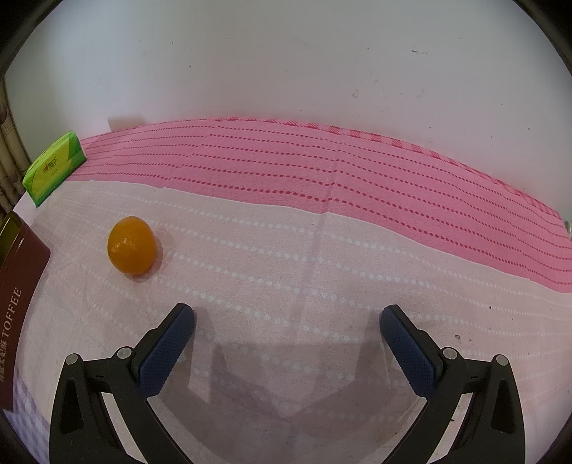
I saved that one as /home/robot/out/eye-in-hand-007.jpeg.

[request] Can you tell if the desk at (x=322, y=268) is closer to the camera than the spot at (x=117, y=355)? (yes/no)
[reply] no
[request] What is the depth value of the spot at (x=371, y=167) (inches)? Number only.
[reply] 7.4
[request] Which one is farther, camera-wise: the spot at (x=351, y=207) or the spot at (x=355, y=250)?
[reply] spot at (x=351, y=207)
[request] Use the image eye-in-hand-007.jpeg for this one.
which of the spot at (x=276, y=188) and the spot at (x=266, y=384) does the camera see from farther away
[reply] spot at (x=276, y=188)
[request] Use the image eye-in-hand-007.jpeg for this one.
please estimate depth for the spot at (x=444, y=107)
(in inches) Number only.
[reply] 6.7
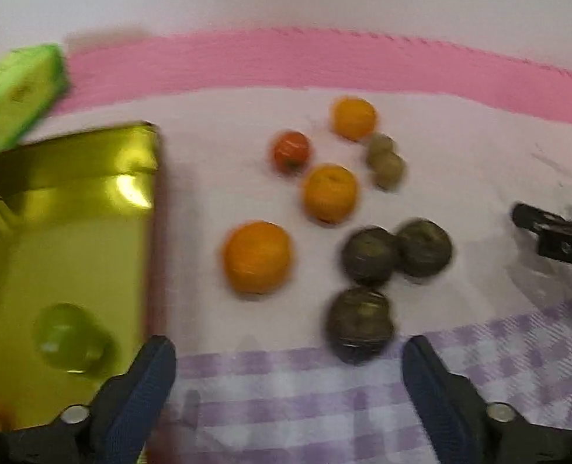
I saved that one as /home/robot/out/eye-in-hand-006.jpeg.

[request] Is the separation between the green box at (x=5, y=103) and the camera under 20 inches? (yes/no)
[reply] yes
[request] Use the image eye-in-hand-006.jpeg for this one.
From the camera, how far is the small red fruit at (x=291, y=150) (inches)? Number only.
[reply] 9.6
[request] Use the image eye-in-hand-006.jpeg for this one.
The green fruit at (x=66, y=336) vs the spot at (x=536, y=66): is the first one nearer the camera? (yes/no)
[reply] yes
